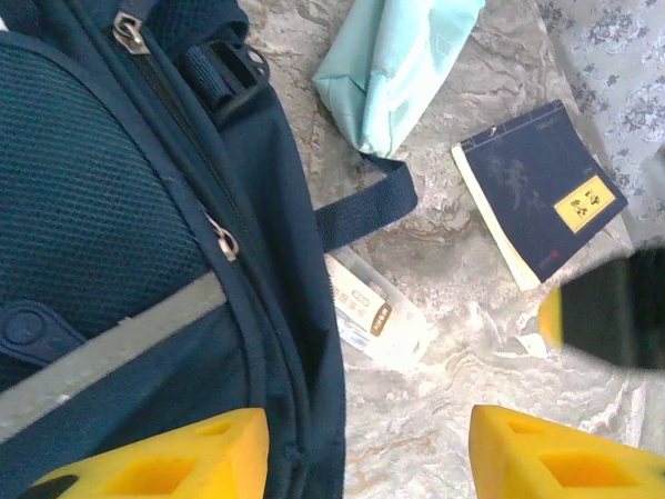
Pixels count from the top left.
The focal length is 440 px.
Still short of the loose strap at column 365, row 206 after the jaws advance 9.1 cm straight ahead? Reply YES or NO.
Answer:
YES
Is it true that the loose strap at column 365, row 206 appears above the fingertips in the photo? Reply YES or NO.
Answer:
YES
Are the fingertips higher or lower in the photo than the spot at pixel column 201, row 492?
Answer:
higher
